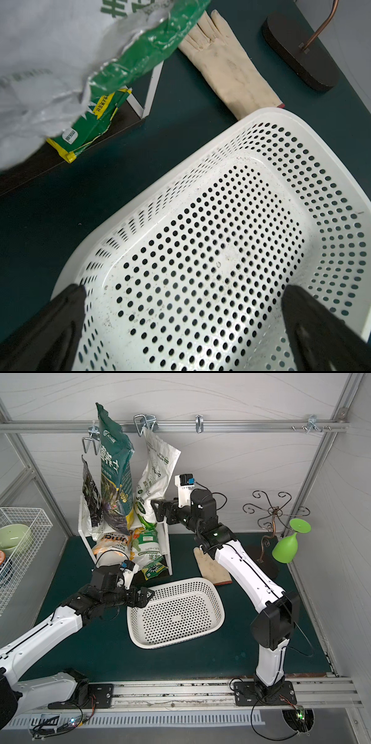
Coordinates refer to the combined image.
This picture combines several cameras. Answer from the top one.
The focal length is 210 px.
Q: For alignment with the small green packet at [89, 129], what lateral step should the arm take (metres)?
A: left: 0.103
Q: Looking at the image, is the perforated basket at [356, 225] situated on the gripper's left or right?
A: right
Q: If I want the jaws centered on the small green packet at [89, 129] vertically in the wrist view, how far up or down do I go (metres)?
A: up: 0.033
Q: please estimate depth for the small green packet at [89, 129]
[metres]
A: 0.225
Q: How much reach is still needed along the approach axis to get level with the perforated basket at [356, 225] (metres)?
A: 0.160
